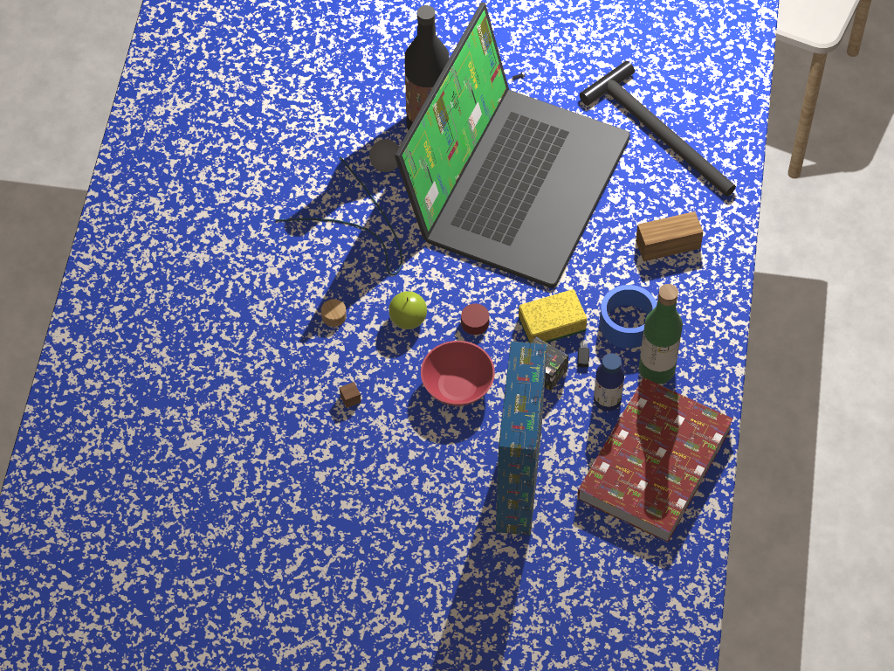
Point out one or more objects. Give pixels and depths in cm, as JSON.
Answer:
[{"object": "bowl", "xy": [457, 373], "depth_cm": 364.7}, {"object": "bottle", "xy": [608, 383], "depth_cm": 354.1}]

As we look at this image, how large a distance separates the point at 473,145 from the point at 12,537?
1.04 meters

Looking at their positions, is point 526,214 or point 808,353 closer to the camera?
point 526,214

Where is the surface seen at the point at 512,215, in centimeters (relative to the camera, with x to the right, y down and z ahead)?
(11.3, -20.6, 380.4)

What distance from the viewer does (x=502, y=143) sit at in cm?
388.5

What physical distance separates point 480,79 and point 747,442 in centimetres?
112.5

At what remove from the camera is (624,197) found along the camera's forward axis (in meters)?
3.84

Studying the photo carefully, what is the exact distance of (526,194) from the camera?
12.559ft

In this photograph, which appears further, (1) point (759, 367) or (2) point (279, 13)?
(1) point (759, 367)

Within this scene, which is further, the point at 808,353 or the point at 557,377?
the point at 808,353

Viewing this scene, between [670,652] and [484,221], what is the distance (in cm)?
83.8

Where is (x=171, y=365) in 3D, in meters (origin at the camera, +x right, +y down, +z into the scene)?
(-0.454, 0.050, 3.661)

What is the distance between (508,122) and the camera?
3.91 metres

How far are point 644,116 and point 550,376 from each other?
1.880ft

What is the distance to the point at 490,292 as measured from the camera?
3.74 meters

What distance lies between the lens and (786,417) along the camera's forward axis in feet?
15.03

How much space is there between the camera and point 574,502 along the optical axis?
3.52 metres

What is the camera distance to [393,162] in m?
3.83
